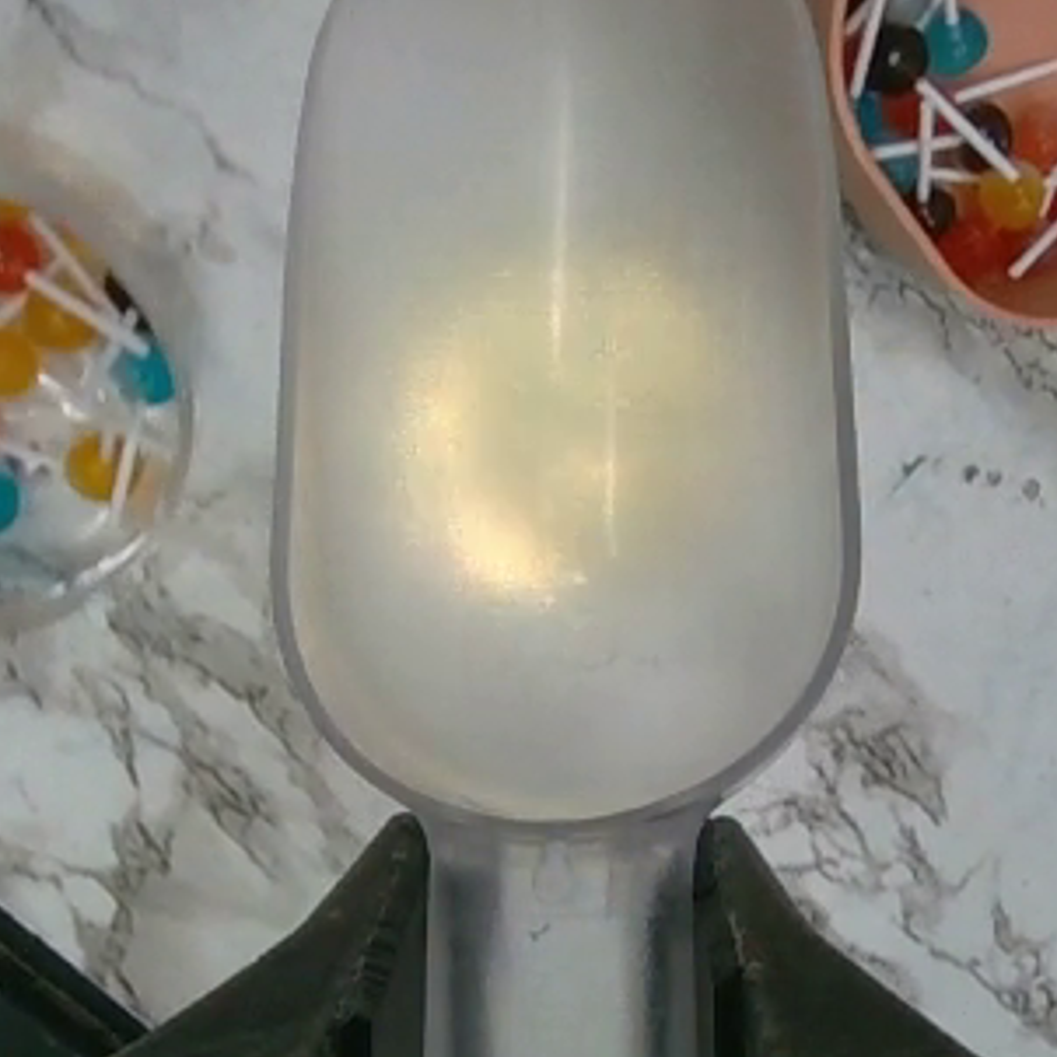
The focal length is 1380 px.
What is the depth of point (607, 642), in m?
0.128
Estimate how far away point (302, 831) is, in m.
0.351
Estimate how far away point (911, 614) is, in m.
0.367
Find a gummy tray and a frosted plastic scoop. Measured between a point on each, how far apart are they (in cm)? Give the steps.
Gummy tray: pixel (1055, 8), depth ≈ 29.6 cm
Frosted plastic scoop: pixel (565, 533), depth ≈ 12.8 cm
Offset across the image ≈ 16.3 cm
Depth offset = 29.6 - 12.8 = 16.8 cm
Straight-line distance = sqrt(offset across the image^2 + depth offset^2) = sqrt(16.3^2 + 16.8^2) = 23.4 cm
